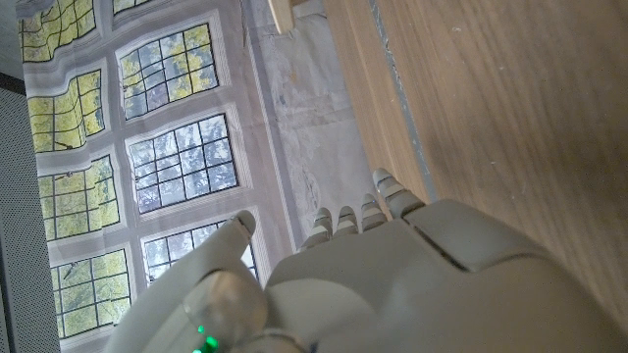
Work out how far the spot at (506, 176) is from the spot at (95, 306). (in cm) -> About 87.1 cm
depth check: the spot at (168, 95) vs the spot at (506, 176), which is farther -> The spot at (168, 95)
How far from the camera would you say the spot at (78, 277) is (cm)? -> About 58.0 cm
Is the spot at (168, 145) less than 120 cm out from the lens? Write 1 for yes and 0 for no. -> 1
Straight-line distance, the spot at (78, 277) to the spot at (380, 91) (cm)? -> About 83.8 cm
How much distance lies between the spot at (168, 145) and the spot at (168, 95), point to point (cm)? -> About 11.9 cm
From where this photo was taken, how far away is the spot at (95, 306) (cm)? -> About 57.7 cm
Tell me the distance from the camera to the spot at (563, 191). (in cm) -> About 10.5 cm
